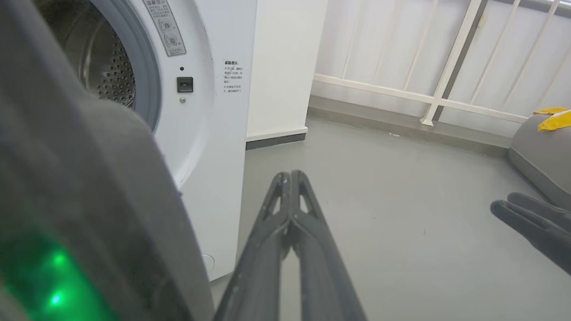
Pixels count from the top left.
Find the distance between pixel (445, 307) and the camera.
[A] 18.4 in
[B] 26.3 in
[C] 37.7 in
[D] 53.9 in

[B] 26.3 in

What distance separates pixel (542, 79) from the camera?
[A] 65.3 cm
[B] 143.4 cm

[B] 143.4 cm

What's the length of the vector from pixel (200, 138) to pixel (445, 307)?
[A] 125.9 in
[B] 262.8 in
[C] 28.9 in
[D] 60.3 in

[C] 28.9 in

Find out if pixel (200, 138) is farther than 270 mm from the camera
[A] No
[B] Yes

[B] Yes

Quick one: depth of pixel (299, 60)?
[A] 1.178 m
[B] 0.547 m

[A] 1.178 m

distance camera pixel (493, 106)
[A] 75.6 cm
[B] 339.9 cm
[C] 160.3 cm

[C] 160.3 cm

